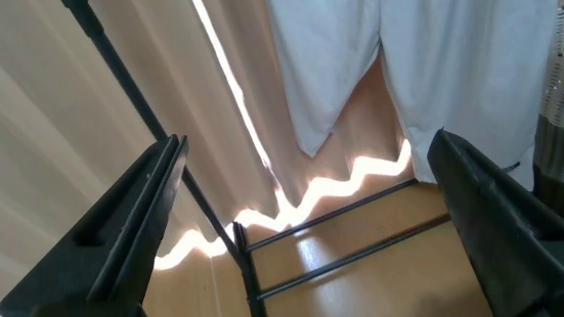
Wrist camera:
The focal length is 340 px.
In the real scene, the surface at 84,190 and the surface at 200,98 are separated by 36.1 centimeters, point to point.
Comparing how far the surface at 500,151 and the surface at 456,289 are from the camera, the farther is the surface at 456,289.
Straight-line distance, the surface at 31,165 to the surface at 356,139: 79.4 centimeters.
